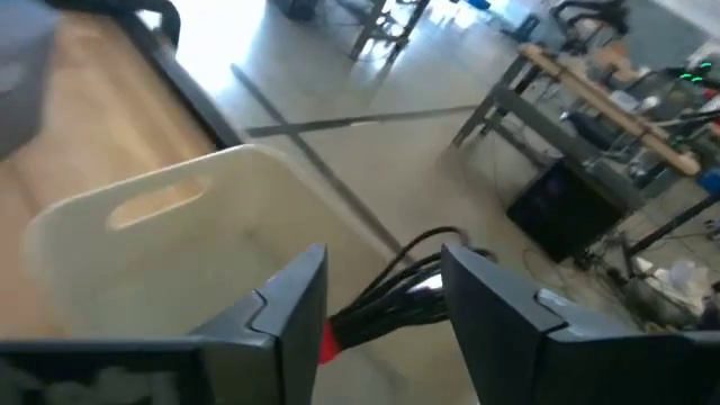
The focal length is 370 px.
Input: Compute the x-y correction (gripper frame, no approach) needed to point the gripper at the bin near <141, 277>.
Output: left: 13.6 centimetres / down: 5.9 centimetres
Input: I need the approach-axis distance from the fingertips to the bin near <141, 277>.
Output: around 8.5 centimetres
